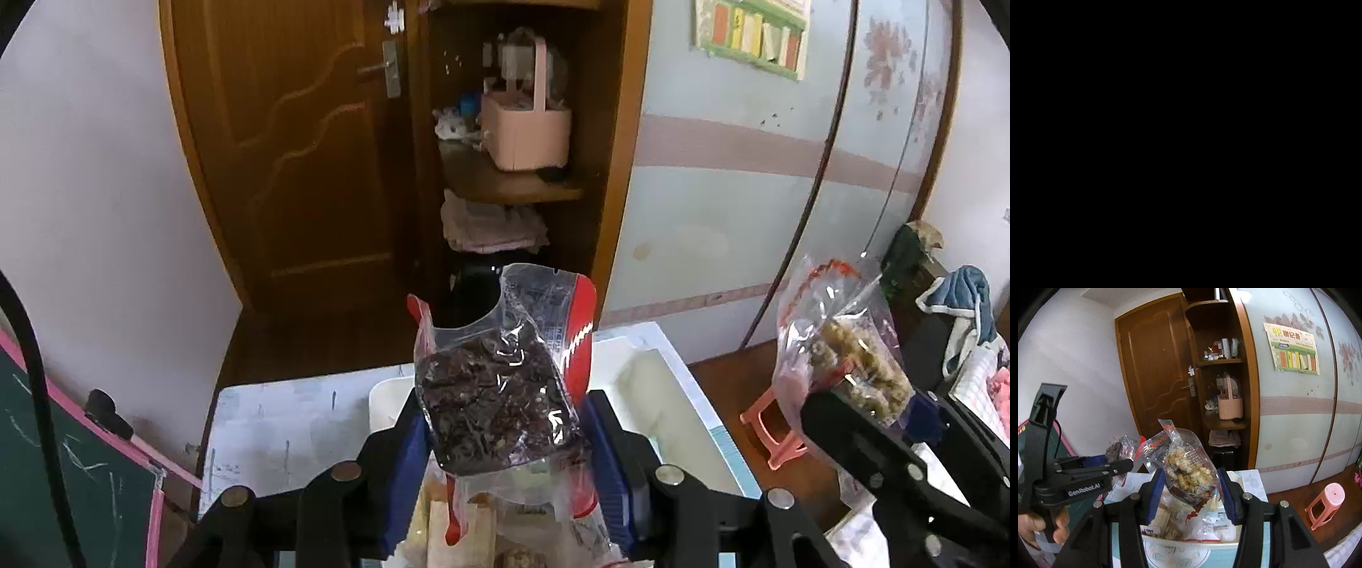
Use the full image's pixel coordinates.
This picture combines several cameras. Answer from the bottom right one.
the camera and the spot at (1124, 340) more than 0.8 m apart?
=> Yes.
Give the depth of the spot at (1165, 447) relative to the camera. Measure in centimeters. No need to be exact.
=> 15 cm.
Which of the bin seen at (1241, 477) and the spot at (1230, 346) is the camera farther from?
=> The spot at (1230, 346).
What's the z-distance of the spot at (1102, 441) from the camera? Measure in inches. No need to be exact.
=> 41 in.
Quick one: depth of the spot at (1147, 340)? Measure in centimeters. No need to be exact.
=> 109 cm.
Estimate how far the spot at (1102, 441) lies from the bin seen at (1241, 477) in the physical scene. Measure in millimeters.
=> 1191 mm.
